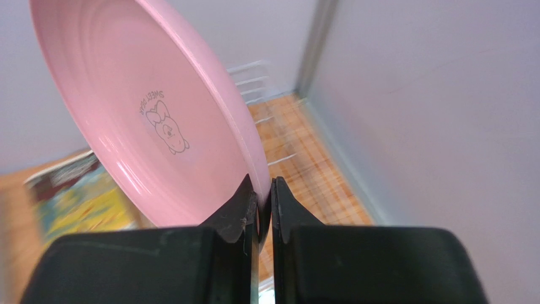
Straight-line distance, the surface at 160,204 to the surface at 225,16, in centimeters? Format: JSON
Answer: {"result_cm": 36.2}
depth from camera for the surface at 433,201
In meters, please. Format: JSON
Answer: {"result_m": 0.426}
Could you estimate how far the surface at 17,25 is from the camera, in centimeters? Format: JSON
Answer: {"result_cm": 33.0}
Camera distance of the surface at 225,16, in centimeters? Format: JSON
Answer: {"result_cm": 45.8}
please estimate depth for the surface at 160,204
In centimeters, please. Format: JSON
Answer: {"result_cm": 21.6}
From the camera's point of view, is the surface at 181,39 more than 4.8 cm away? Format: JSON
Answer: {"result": true}
